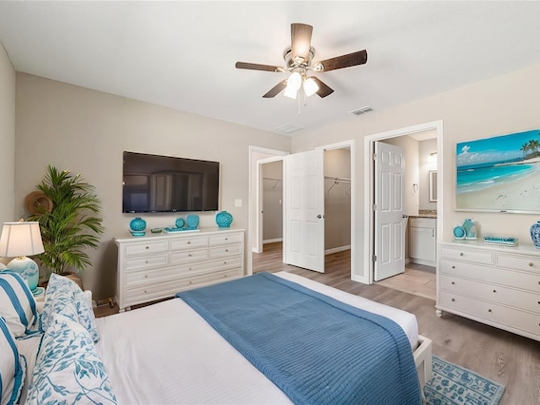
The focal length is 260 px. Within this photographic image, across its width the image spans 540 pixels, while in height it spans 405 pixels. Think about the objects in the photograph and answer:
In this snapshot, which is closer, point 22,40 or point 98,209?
point 22,40

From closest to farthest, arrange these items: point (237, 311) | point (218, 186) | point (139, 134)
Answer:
point (237, 311) < point (139, 134) < point (218, 186)

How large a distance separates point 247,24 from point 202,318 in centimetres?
201

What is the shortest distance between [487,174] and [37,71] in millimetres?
4630

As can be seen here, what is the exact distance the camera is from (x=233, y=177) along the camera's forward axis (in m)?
4.12

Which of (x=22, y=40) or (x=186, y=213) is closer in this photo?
(x=22, y=40)

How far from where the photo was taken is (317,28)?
187 cm

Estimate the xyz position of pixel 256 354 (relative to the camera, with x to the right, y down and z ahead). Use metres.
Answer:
(-0.06, 0.67, 1.13)

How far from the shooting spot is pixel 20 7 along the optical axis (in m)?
1.68

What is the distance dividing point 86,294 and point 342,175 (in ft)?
18.0

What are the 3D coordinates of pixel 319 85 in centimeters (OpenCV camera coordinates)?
(43, -100, 218)

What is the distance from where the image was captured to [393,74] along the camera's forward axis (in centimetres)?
254

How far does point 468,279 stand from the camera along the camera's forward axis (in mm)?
2488

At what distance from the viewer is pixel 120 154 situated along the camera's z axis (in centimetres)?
309

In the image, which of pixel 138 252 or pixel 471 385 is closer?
pixel 471 385

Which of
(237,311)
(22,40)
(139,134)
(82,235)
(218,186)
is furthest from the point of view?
(218,186)

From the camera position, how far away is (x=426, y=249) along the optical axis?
461 cm

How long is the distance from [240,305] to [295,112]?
2.84 meters

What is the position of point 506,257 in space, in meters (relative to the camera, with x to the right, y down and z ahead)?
(2.08, 0.48, 2.25)

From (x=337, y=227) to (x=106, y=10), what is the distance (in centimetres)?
538

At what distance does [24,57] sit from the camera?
88.7 inches

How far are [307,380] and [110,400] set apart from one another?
66 centimetres

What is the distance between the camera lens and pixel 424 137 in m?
4.94
